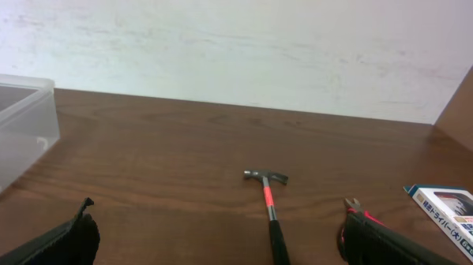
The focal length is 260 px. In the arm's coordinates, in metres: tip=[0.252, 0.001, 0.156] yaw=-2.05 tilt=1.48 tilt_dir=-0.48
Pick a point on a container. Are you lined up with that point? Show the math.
Container: at (12, 114)
Going straight down, the gripper lands: below the image
Offset right in the image ~ -0.240 m
Offset up in the image ~ 0.208 m
Image right, in the arm's axes = (cos(yaw), sin(yaw)) = (cos(-2.05), sin(-2.05)) = (-0.461, -0.887)
Image up, in the arm's axes = (-sin(yaw), cos(yaw)) = (0.887, -0.461)
Move = offset right * image right + offset up * image up = -0.240 * (-0.461, -0.887) + 0.208 * (0.887, -0.461) = (0.295, 0.117) m
Goal = tip + move = (0.252, 0.001) + (0.295, 0.117) = (0.547, 0.118) m
Length of the move = sqrt(0.295**2 + 0.117**2) = 0.317 m
Lined up (within 0.02 m)? 0.317 >= 0.02, so no
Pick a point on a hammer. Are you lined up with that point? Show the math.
Hammer: at (263, 176)
Going straight down, the gripper lands: below the image
Offset right in the image ~ 0.076 m
Offset up in the image ~ 0.241 m
Image right, in the arm's axes = (cos(yaw), sin(yaw)) = (cos(-2.05), sin(-2.05)) = (-0.461, -0.887)
Image up, in the arm's axes = (-sin(yaw), cos(yaw)) = (0.887, -0.461)
Move = offset right * image right + offset up * image up = 0.076 * (-0.461, -0.887) + 0.241 * (0.887, -0.461) = (0.179, -0.179) m
Goal = tip + move = (0.252, 0.001) + (0.179, -0.179) = (0.431, -0.178) m
Length of the move = sqrt(0.179**2 + (-0.179)**2) = 0.253 m
Lined up (within 0.02 m)? 0.253 >= 0.02, so no
